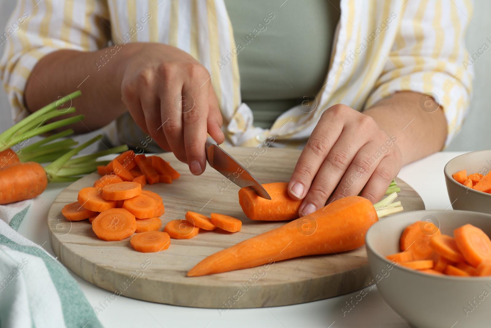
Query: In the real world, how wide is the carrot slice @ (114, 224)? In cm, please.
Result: about 4 centimetres
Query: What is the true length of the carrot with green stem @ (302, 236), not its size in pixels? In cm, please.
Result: about 17 centimetres
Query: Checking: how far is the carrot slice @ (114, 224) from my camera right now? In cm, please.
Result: about 48 centimetres
